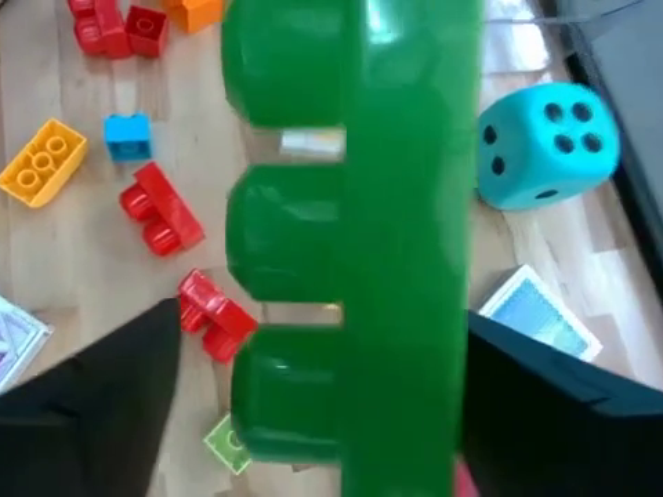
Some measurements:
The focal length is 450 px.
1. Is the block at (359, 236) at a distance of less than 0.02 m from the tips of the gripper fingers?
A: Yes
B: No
B: No
